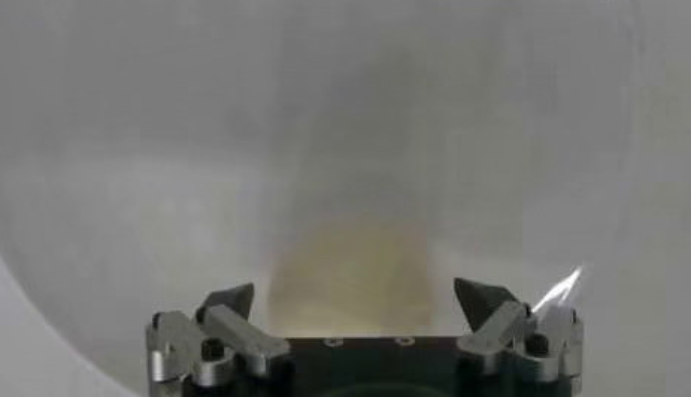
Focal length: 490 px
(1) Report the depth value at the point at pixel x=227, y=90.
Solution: 231 millimeters
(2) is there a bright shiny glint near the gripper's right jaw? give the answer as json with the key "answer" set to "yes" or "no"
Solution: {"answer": "yes"}
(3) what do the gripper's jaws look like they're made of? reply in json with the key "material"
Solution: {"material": "metal"}
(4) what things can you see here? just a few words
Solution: a robot gripper, a big round grey surface, a blurry yellowish round patch
